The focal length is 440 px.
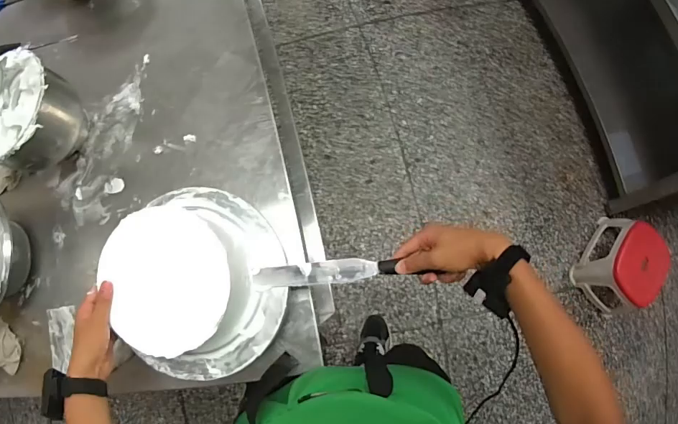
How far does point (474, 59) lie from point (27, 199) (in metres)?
1.483

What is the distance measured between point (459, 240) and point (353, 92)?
1.118 meters

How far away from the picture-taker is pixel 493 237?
0.510m

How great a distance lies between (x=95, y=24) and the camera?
2.747 feet

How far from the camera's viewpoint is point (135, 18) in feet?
2.740

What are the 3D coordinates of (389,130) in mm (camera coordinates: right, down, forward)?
(180, -279, 1508)

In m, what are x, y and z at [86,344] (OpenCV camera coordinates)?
(-0.322, 0.171, 0.484)

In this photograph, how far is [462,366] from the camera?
4.501ft

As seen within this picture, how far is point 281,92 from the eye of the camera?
4.418ft

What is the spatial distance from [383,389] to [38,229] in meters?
0.755

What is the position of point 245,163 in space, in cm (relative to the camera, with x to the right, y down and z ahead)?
(-16.1, -8.5, 76.0)

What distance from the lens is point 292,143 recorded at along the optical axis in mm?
1328

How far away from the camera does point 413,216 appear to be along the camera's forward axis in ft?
4.768

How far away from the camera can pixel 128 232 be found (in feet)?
1.758

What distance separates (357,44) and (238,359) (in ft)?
4.269

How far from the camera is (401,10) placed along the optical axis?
1.565 meters
